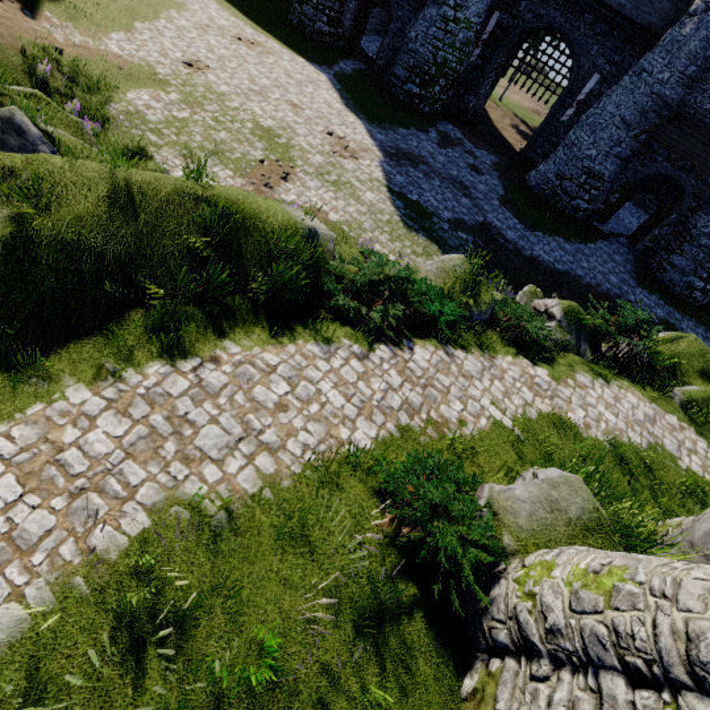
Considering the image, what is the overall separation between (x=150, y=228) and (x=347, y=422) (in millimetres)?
4749

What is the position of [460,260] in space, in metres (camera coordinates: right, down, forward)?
(3.08, -2.81, 12.27)

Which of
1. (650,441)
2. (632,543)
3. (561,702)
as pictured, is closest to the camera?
(561,702)

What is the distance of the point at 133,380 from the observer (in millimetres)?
6210

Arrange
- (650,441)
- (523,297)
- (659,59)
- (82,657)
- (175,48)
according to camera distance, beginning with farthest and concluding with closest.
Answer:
(659,59)
(175,48)
(523,297)
(650,441)
(82,657)

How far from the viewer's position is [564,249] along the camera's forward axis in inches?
860

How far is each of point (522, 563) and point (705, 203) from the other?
25253mm

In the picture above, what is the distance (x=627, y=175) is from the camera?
916 inches

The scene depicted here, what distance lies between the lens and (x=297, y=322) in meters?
8.46

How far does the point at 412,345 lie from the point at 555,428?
3.96 meters

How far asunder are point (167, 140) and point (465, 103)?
71.1ft

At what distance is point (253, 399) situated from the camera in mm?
6720

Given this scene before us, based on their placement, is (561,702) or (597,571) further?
(597,571)

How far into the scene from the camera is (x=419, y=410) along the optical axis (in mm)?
8473

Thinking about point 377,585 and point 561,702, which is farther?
point 377,585

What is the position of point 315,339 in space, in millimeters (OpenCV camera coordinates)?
(-770, -328, 8143)

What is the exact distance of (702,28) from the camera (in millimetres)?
18477

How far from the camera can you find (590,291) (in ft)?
66.3

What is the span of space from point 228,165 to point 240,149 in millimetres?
1333

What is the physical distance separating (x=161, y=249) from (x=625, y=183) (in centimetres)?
2580

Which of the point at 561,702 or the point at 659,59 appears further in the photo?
the point at 659,59

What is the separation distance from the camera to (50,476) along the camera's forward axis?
5.21 meters

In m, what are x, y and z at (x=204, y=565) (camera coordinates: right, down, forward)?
(-1.82, 2.54, 5.23)
